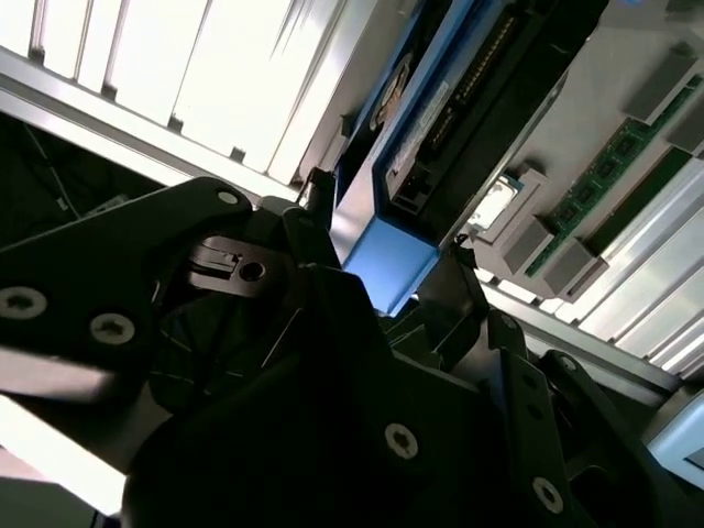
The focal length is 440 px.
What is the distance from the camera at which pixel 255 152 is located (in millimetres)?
267

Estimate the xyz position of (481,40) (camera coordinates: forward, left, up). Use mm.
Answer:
(104, -32, 53)

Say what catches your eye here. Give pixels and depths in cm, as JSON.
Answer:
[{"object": "disk", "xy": [451, 121], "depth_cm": 10.8}]

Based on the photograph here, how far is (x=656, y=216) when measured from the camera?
0.288 meters

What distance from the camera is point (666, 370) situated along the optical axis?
0.361 meters

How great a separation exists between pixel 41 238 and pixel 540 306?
12.81 inches

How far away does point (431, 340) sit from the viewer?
12.9 centimetres

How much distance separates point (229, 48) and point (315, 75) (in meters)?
0.049

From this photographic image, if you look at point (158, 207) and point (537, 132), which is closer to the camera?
point (158, 207)

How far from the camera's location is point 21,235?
118.5 centimetres

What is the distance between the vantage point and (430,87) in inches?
4.92

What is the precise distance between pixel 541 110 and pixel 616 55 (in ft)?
0.578

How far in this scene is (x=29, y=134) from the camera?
1.057m

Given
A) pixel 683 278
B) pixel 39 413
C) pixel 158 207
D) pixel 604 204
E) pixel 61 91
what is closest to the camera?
pixel 39 413

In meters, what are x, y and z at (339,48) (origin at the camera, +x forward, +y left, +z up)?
(0.237, 0.006, 0.117)

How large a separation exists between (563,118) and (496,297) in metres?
0.132

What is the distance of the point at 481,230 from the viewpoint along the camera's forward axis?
0.908 feet

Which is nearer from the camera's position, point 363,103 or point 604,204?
point 363,103
